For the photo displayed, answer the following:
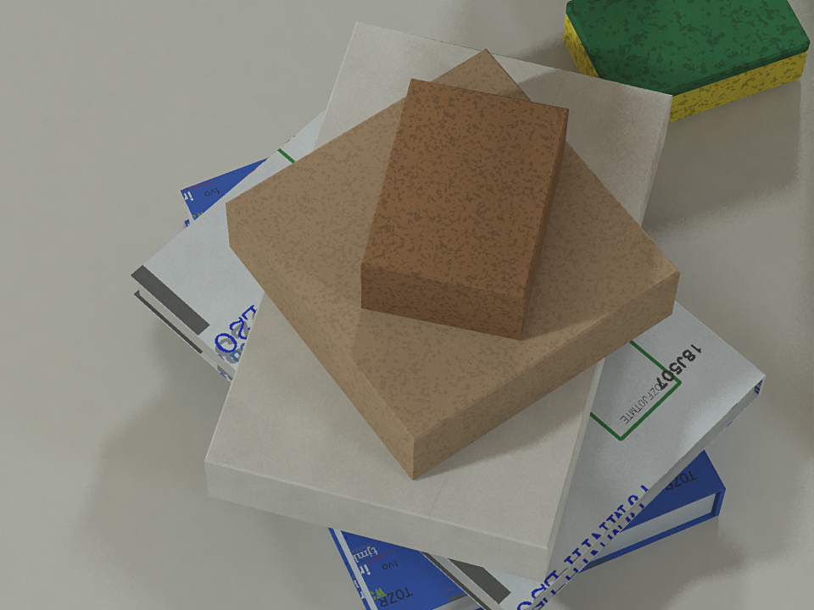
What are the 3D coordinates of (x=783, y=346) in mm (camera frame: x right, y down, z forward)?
(147, 16, 1061)

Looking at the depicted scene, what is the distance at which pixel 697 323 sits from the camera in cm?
102.0

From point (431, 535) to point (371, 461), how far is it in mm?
34

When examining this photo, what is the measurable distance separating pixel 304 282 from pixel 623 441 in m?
0.136

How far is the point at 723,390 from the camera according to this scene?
3.300ft

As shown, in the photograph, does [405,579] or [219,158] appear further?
[219,158]

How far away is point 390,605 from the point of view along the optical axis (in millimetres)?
981

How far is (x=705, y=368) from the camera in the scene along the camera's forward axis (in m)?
1.010

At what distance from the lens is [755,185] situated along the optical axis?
1096mm

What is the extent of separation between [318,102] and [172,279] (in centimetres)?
12.5

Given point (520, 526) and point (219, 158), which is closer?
point (520, 526)

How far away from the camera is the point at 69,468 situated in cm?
103.3

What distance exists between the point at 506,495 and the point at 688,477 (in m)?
0.089

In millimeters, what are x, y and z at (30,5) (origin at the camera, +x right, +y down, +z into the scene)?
(-157, -125, 1135)

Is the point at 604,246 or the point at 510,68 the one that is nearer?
the point at 604,246

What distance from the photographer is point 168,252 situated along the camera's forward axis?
3.386ft

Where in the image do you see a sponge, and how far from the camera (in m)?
(688,47), 1.096 m

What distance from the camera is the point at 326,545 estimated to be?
1019 mm
